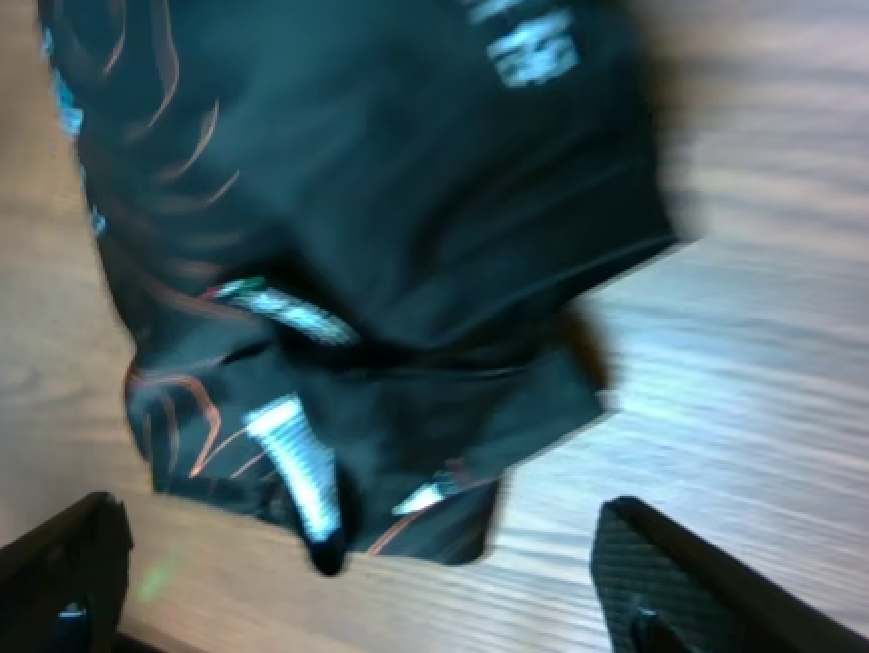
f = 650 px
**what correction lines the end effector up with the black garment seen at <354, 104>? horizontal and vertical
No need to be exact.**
0 cm to the left, 5 cm up

